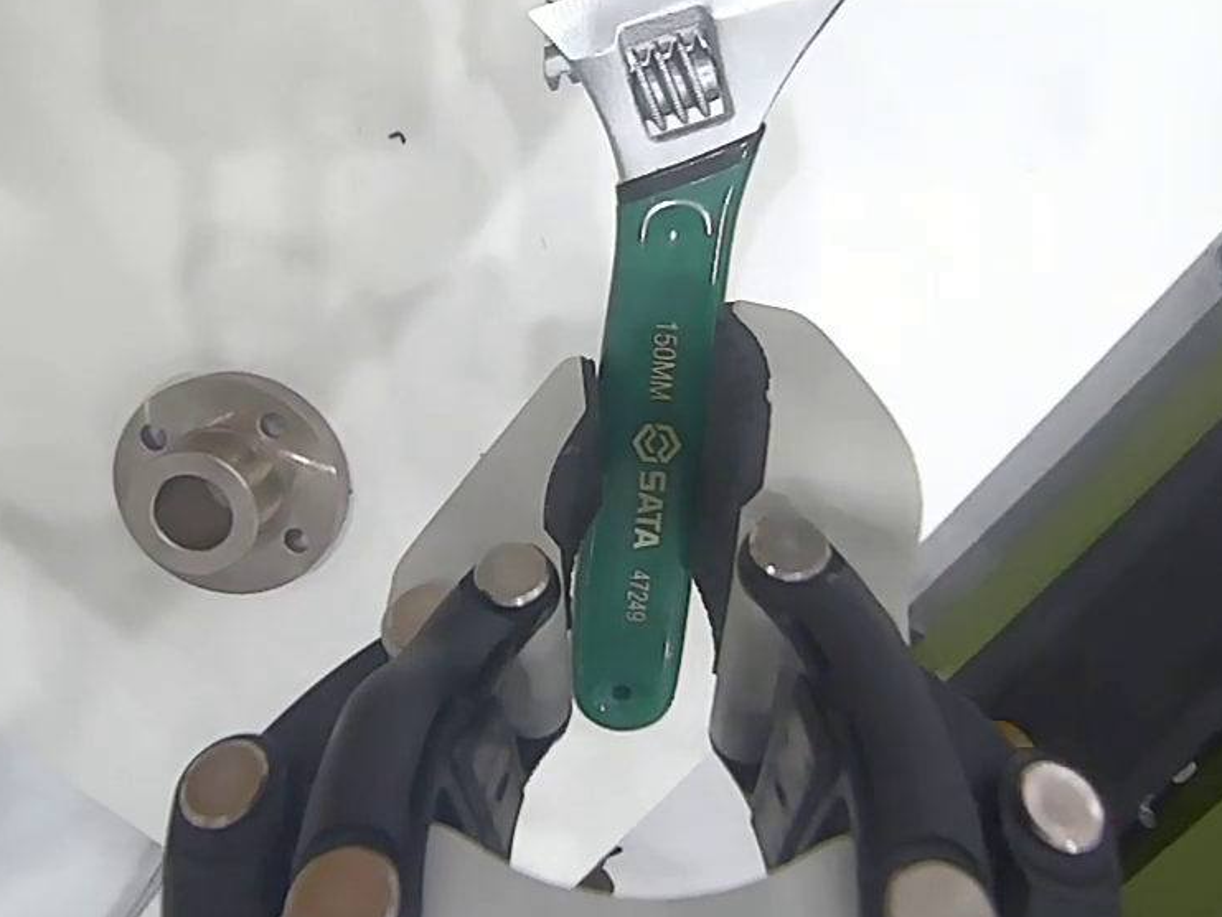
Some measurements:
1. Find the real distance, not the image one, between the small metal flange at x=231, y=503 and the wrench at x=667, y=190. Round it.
13 centimeters.
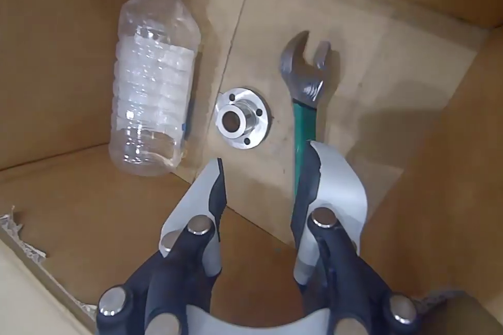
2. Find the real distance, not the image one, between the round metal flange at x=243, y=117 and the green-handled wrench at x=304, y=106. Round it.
6 centimeters.
